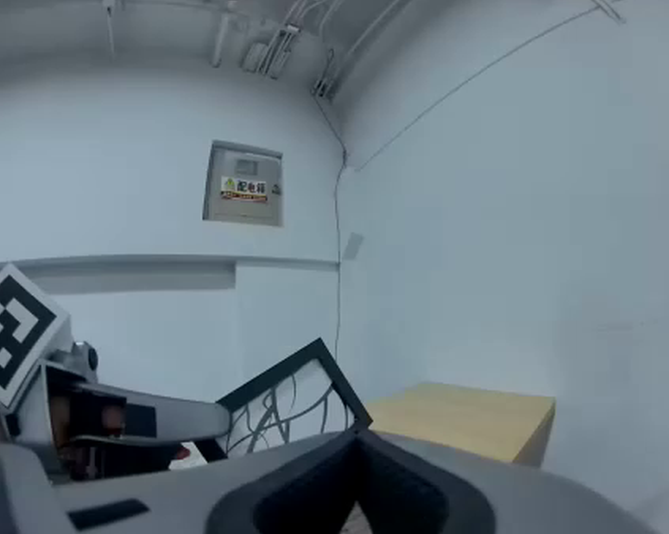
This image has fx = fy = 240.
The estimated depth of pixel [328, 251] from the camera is 1.542 meters.
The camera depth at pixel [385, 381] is 1.253 meters.
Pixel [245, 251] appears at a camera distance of 1.313 meters.
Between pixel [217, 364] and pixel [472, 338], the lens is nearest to pixel [472, 338].
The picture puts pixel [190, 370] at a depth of 1.121 meters.
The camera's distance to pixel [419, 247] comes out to 1.141 meters.
